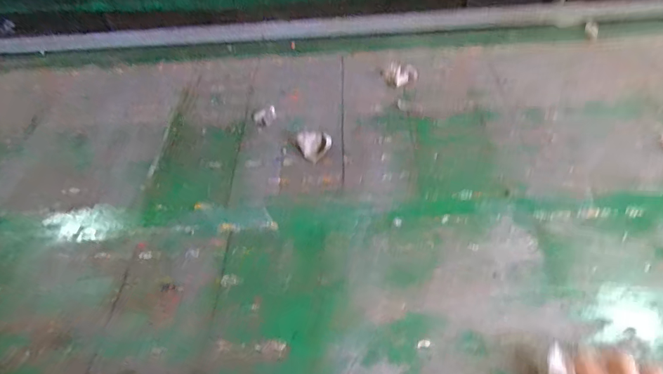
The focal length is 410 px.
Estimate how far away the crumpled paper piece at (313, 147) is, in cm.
81.0
